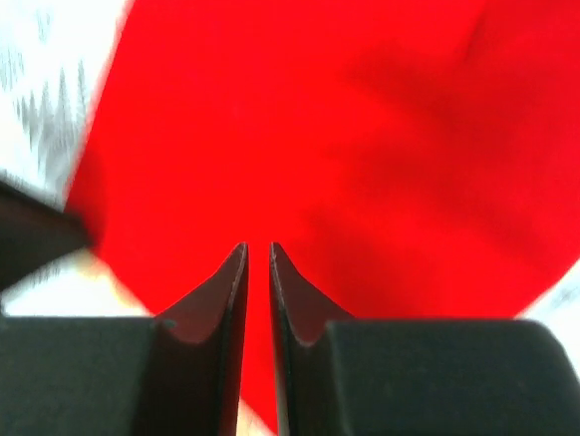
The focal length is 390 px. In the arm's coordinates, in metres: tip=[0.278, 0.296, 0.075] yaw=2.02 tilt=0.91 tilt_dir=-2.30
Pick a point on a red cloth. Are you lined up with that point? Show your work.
Red cloth: pixel (371, 114)
Spot straight below the gripper: (308, 233)
Offset right in the picture: about 0.031 m
Offset up in the picture: about 0.057 m
Picture right, in the arm's axes = (cos(yaw), sin(yaw)) = (cos(2.02), sin(2.02)) = (-0.434, 0.901)
Picture up, in the arm's axes = (-sin(yaw), cos(yaw)) = (-0.901, -0.434)
Move = offset right * picture right + offset up * picture up = 0.031 * (-0.434, 0.901) + 0.057 * (-0.901, -0.434) = (-0.065, 0.003) m
New position = tip + move = (0.278, 0.296) + (-0.065, 0.003) = (0.213, 0.299) m
Distance to move = sqrt((-0.065)^2 + 0.003^2) = 0.065 m
Lined up (within 0.02 m)? 0.065 >= 0.02, so no
